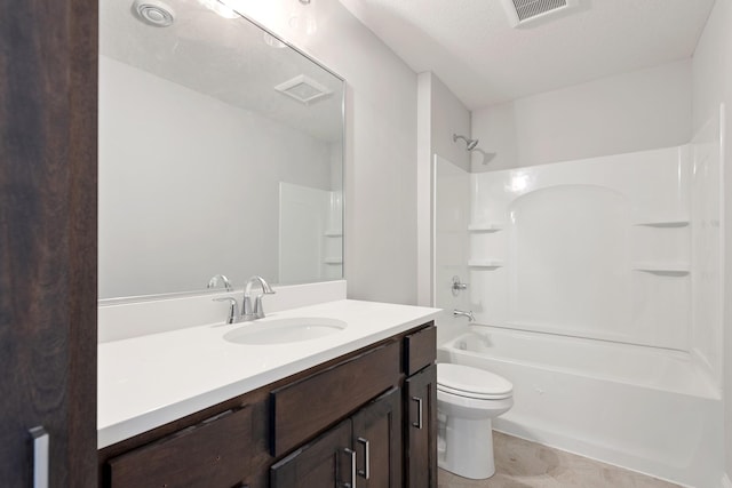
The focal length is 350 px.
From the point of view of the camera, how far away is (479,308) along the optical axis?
3086 millimetres

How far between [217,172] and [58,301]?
3.26ft

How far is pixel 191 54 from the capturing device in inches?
47.1

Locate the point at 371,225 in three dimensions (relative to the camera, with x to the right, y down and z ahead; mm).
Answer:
(29, -103, 1997)

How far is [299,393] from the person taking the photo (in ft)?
2.65

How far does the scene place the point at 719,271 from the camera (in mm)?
1721

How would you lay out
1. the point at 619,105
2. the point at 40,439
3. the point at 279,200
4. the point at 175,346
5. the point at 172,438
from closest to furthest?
the point at 40,439, the point at 172,438, the point at 175,346, the point at 279,200, the point at 619,105

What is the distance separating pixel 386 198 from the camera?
2.13 m

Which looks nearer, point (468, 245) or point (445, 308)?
point (445, 308)

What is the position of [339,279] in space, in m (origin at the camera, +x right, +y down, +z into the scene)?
(-0.13, 0.18, 1.77)

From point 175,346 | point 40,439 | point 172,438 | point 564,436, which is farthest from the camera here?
point 564,436

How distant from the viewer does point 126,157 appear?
1020mm

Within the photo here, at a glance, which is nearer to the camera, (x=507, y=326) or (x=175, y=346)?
(x=175, y=346)

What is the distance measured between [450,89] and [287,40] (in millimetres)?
1662

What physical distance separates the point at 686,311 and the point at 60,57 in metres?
3.18

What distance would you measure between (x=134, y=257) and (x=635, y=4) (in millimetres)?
2554

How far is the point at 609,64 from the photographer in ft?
8.05

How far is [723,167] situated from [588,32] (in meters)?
1.04

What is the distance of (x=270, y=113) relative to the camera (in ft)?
4.84

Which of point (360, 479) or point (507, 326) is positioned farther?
point (507, 326)

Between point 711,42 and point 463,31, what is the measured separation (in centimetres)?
130

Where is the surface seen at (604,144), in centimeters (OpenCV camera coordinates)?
(180, -75, 268)

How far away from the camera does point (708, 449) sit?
1.71m
